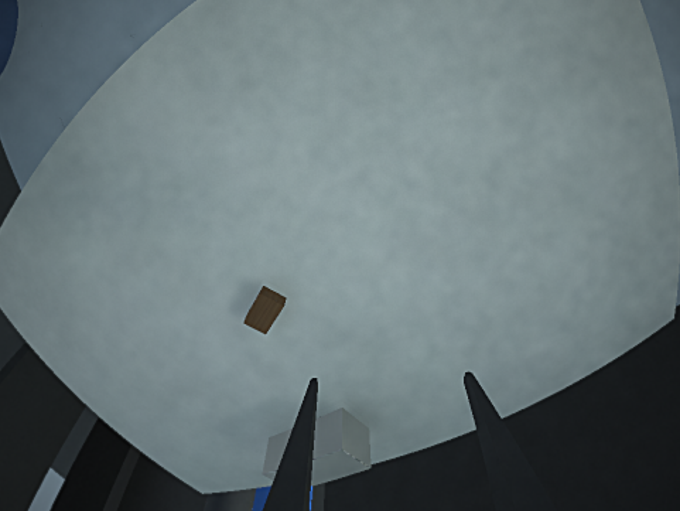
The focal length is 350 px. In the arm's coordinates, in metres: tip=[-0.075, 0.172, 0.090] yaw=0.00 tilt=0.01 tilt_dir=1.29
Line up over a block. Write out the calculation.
Block: pixel (265, 310)
Where the gripper would land: (377, 276)
Error right in the picture: about -0.073 m
Error up in the picture: about -0.018 m
Picture right, in the arm's axes = (cos(yaw), sin(yaw)) = (cos(0.00), sin(0.00)) = (1.000, 0.000)
Picture up, in the arm's axes = (-sin(yaw), cos(yaw)) = (0.000, 1.000)
Move = error right * picture right + error up * picture up = -0.073 * (1.000, 0.000) + (-0.018) * (0.000, 1.000) = (-0.073, -0.018) m
Target = tip + move = (-0.075, 0.172) + (-0.073, -0.018) = (-0.148, 0.154) m
Distance to move = sqrt((-0.073)^2 + (-0.018)^2) = 0.075 m
Lined up before the move (within 0.02 m)? 0.075 >= 0.02, so no
